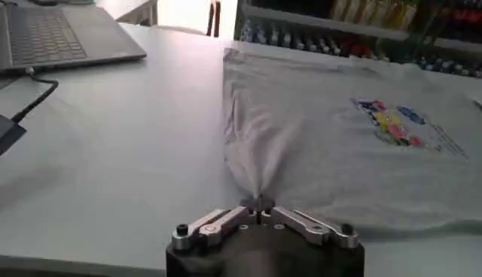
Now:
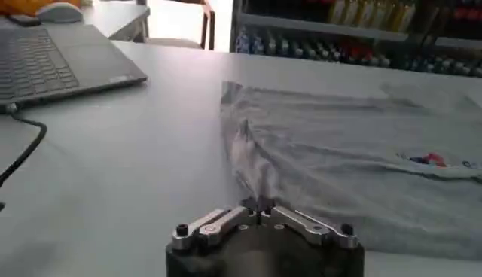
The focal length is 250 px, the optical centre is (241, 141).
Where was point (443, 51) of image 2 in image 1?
[442, 52]
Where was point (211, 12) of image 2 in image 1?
[217, 3]
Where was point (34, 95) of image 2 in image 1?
[48, 63]
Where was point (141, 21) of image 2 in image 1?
[150, 7]
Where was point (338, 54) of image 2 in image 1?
[338, 50]
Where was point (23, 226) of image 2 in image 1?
[38, 155]
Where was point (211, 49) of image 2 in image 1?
[215, 36]
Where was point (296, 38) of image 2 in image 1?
[299, 33]
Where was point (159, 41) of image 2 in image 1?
[166, 27]
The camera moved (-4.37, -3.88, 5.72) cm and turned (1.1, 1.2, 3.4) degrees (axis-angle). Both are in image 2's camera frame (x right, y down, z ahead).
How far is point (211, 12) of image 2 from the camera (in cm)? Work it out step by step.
Same point in image 1: (217, 3)
Lens distortion: small
Without the rotation = (217, 3) rotated by (-1.1, -1.2, -3.4) degrees = (204, 11)
Shift in x = 204 - 211 = -7 px, too small to triangulate
Depth by eye ≈ 127.7 cm
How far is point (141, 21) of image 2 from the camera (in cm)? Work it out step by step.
Same point in image 1: (150, 7)
Lens distortion: small
Without the rotation = (150, 7) rotated by (-1.1, -1.2, -3.4) degrees = (137, 18)
Shift in x = 137 - 141 = -4 px, too small to triangulate
Depth by eye ≈ 82.5 cm
